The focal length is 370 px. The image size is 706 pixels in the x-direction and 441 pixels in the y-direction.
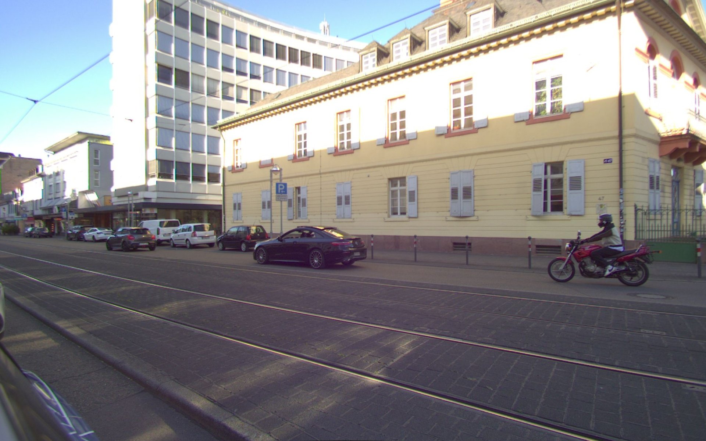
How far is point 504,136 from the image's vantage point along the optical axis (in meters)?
15.4

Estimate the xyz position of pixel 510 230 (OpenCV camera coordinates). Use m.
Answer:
(6.75, 0.44, 15.23)

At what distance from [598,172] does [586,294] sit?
310 inches

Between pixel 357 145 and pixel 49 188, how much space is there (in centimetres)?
6891

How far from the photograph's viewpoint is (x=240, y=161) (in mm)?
27695

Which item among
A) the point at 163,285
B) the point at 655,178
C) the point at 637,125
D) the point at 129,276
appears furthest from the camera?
the point at 655,178

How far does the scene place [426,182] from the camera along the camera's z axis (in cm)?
1768

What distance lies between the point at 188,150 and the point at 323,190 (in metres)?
24.6

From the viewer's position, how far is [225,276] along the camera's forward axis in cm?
1020

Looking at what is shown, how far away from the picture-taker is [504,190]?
15.4 m

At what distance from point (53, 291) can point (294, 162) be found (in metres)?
16.6

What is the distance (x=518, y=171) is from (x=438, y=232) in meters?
4.31

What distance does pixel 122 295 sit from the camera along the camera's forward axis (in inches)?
303

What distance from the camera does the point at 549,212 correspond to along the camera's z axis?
14495 millimetres

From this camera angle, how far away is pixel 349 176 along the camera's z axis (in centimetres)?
2071

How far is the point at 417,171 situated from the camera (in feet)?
58.9

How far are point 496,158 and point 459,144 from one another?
6.06 ft

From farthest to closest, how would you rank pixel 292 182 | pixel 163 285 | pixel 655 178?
pixel 292 182 → pixel 655 178 → pixel 163 285

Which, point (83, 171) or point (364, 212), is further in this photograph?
point (83, 171)

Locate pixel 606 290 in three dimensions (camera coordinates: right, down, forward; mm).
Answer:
(5562, 1480, 7877)

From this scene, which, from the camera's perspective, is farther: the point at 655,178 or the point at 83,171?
the point at 83,171

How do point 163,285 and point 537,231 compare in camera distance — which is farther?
point 537,231

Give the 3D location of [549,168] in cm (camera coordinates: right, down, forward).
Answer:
(795, -194, 1448)
